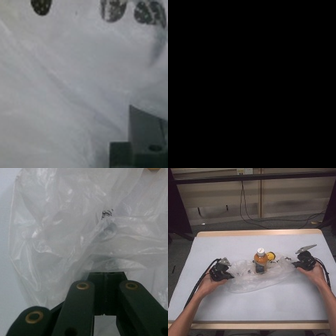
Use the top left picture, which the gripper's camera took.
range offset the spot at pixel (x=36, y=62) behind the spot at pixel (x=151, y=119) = 53 millimeters
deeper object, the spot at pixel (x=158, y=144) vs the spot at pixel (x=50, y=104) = the spot at pixel (x=50, y=104)
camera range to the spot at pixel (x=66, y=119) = 138 millimeters
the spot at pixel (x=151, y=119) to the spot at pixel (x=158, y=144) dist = 18 millimeters
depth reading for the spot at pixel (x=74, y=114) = 139 millimeters
